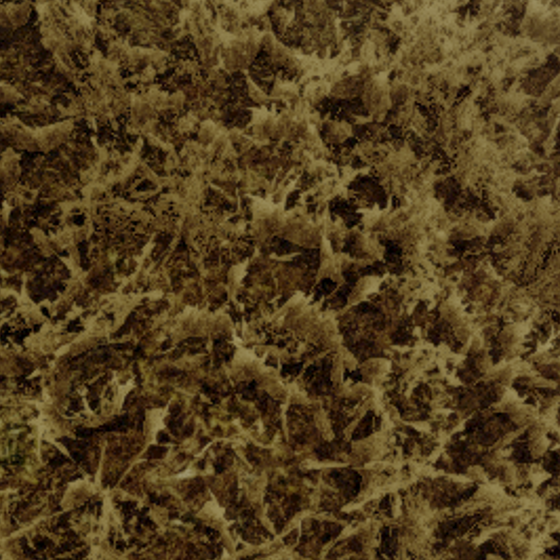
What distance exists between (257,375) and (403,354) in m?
0.71

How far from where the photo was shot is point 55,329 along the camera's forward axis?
2801 millimetres

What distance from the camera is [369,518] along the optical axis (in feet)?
8.54

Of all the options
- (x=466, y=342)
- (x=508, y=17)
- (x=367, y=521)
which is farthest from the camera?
(x=508, y=17)

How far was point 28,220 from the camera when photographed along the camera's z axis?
3.32 m

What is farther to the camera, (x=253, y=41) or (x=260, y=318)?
(x=253, y=41)

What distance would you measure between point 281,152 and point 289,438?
1.43m

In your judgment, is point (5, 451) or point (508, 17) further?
point (508, 17)

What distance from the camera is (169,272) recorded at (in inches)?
130

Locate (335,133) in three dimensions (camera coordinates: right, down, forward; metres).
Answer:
(0.31, -0.78, 3.50)

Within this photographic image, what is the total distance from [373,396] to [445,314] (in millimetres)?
640

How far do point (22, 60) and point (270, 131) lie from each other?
4.27 ft

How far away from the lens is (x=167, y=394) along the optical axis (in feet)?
10.3

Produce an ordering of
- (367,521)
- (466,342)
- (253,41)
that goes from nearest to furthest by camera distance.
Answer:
1. (367,521)
2. (466,342)
3. (253,41)

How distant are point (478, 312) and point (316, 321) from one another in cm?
93

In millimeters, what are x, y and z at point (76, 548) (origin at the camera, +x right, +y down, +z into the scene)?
(-677, 917, 2729)

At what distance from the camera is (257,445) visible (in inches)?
115

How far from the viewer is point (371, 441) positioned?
114 inches

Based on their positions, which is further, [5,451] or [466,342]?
[466,342]

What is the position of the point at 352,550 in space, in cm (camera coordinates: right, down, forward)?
(33, 110, 300)

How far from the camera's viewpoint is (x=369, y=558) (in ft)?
9.61

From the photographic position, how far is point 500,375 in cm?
322

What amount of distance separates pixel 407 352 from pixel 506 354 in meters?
0.49
